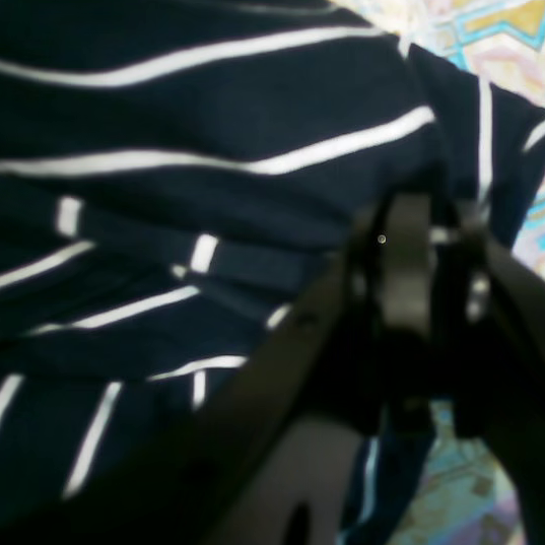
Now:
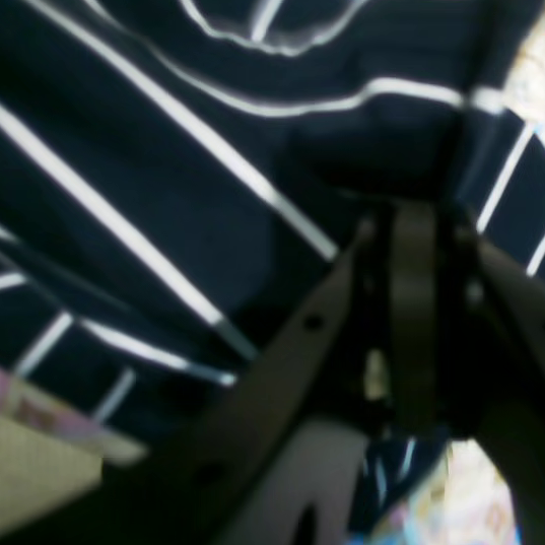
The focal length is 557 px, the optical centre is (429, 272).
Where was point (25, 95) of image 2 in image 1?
out of view
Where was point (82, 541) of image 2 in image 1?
on the gripper
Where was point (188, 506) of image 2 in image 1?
on the gripper
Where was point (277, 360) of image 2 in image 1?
on the gripper
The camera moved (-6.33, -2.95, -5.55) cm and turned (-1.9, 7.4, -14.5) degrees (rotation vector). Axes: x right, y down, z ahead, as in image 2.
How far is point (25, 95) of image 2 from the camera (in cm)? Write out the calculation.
In image 1: out of view, so can't triangulate
Depth by eye: about 15.3 cm
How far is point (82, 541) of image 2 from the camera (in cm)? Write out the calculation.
In image 1: it moves with the camera, so can't triangulate
Depth by eye: about 4.9 cm
